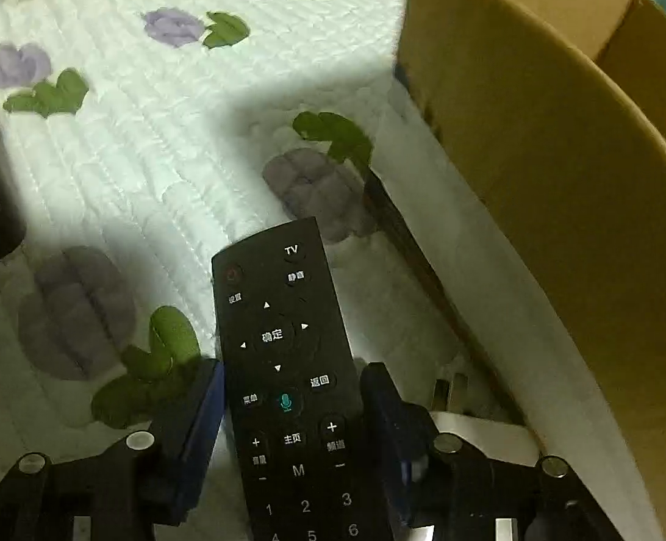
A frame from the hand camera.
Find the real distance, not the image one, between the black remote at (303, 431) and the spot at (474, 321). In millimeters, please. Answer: 60 mm
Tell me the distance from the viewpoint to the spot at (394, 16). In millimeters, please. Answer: 207 mm
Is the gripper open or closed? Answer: The gripper is open, with its fingers apart.
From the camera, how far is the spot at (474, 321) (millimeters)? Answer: 109 mm
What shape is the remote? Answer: A long, thin rectangle
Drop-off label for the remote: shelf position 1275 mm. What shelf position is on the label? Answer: The label gives shelf position 1275 mm.
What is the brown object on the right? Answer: A cardboard box
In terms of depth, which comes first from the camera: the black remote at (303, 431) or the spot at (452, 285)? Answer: the black remote at (303, 431)
